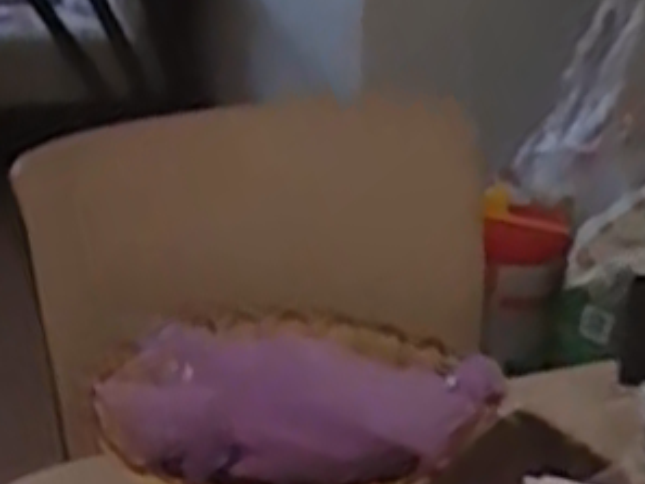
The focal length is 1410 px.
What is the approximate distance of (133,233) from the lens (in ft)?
3.672

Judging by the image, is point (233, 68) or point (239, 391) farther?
point (233, 68)

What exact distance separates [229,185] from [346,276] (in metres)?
0.172

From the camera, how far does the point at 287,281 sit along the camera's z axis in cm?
124.6

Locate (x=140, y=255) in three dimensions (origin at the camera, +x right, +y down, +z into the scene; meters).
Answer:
(-0.149, 0.011, 1.140)

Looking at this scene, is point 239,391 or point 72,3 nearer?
point 239,391

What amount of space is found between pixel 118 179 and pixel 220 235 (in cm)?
13.3

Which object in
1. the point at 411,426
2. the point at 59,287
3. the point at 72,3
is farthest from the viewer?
the point at 72,3

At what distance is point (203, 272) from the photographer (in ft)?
3.908

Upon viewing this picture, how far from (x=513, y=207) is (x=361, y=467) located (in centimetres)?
83.4

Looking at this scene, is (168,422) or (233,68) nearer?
(168,422)

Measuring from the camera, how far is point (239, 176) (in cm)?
115.7

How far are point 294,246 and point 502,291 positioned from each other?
0.320 meters

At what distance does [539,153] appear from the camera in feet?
4.912

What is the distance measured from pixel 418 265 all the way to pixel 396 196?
0.261ft

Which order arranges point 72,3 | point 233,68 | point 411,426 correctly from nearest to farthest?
point 411,426 < point 72,3 < point 233,68

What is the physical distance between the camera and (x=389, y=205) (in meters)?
1.258

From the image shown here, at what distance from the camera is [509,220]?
1492 mm

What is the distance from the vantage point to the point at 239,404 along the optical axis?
0.688 metres

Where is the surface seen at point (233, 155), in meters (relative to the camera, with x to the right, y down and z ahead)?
(-0.072, -0.070, 1.140)

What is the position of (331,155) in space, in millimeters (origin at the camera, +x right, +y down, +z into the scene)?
(7, -74, 1209)

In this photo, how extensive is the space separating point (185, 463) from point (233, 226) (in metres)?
0.504

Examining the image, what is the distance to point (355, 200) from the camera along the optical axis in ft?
4.071
